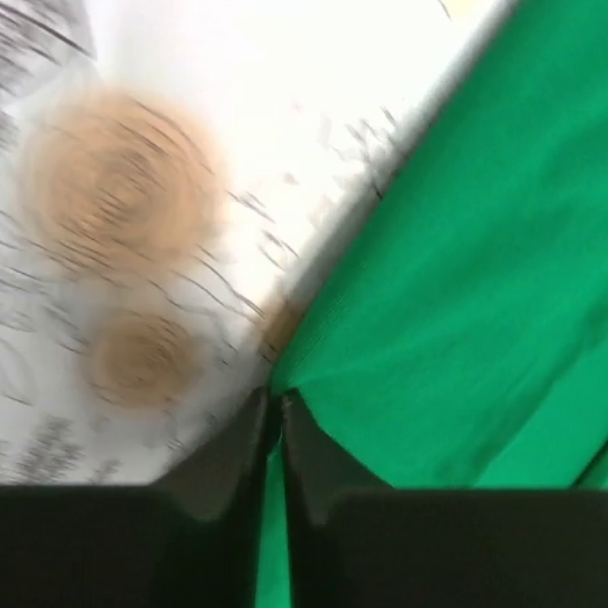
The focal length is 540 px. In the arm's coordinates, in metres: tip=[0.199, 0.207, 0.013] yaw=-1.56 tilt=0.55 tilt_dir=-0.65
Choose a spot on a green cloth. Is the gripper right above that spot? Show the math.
Green cloth: pixel (510, 301)
Spot straight below the gripper: (272, 396)
Offset right in the picture ≈ 0.073 m
Offset up in the picture ≈ 0.020 m
Picture right, in the arm's axes = (cos(yaw), sin(yaw)) = (cos(-1.56), sin(-1.56)) = (0.011, -1.000)
Picture up, in the arm's axes = (-sin(yaw), cos(yaw)) = (1.000, 0.011)
Move = offset right × picture right + offset up × picture up = 0.073 × (0.011, -1.000) + 0.020 × (1.000, 0.011) = (0.021, -0.073) m
Target = tip + move = (0.199, 0.207) + (0.021, -0.073) = (0.220, 0.134) m
Length of the move = √(0.021² + (-0.073)²) = 0.076 m
Lined up (within 0.02 m)? 0.076 ≥ 0.02, so no
